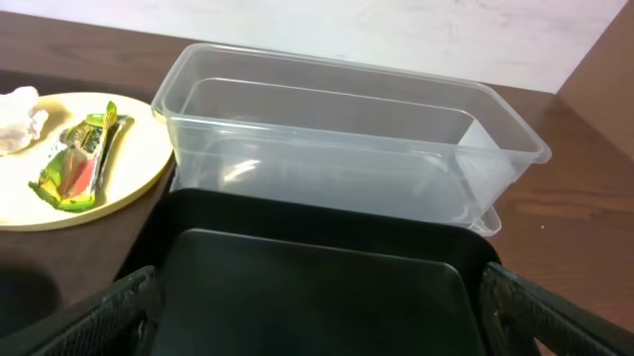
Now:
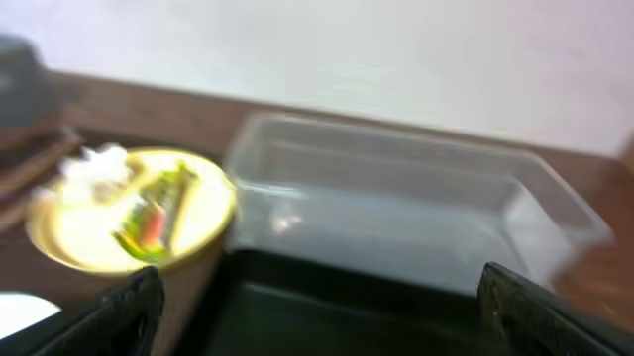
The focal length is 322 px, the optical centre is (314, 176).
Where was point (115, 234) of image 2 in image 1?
[33, 185]
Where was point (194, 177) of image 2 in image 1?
[127, 120]
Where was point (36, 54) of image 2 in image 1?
out of view
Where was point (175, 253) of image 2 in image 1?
[109, 201]
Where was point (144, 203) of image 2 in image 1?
[67, 149]
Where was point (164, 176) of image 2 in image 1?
[91, 120]
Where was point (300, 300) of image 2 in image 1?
[250, 239]
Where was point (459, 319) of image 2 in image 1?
[408, 246]
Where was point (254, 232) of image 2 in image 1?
[194, 173]
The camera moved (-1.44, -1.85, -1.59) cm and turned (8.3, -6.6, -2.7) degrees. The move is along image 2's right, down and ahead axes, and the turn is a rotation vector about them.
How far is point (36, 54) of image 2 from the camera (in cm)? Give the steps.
Same point in image 1: out of view, so can't triangulate
Depth by eye ≈ 48.3 cm
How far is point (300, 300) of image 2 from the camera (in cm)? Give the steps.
Same point in image 1: (250, 239)
Lens distortion: small
With the camera's turn undone = (250, 239) rotated by (-8.3, 6.6, 2.7) degrees = (282, 285)
Shift in x = 282 - 300 = -18 px
Pixels from centre = 282 - 314 = -32 px
Depth = (focal length * move right - pixels from centre * move ahead) / shift = (322 * (-1.44) - (-32) * (-1.59)) / (-18) = (-463.68 - 50.88) / (-18) = -514.56 / (-18) = 28.6 cm
